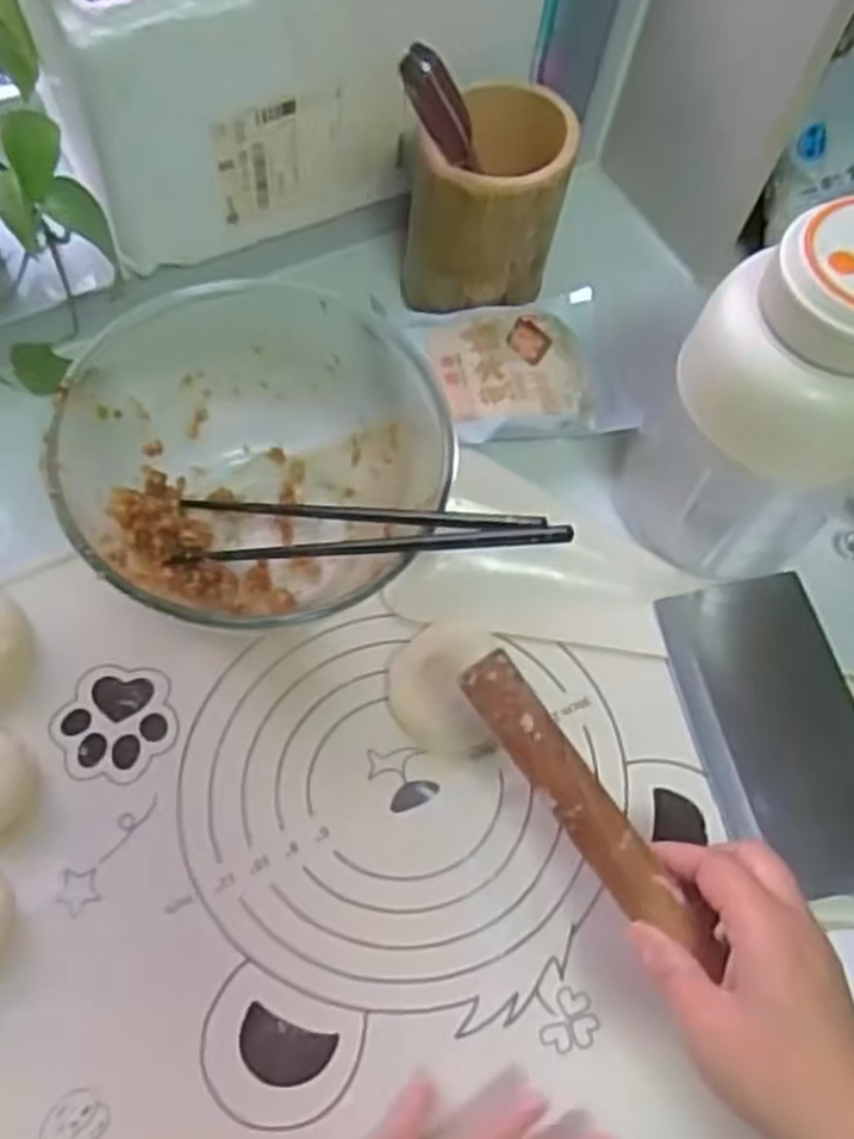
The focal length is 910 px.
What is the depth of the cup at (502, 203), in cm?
56.1
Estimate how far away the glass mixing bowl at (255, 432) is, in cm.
50.8
